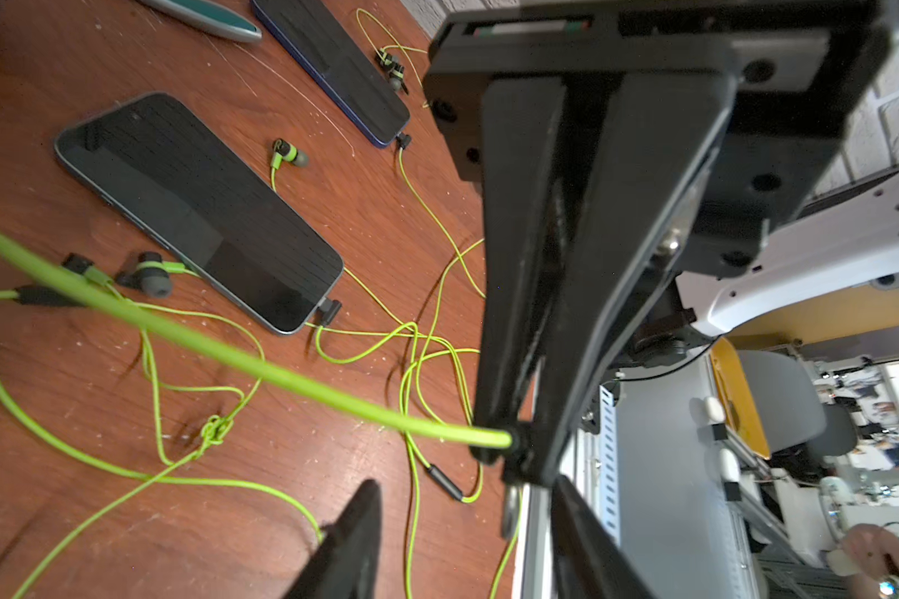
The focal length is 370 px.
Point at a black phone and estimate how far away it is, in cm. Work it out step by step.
Position in the image: (151, 160)
Endpoints: (166, 248), (240, 158)
Apparent size = √((240 - 166)² + (248 - 158)²) = 117 px
Physical size ≈ 7.1 cm
Depth = focal length · physical size / apparent size = 370 · 7.1 / 117 = 22.5 cm
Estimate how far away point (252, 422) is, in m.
0.208
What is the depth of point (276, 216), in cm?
24.9
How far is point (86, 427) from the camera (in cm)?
16.5
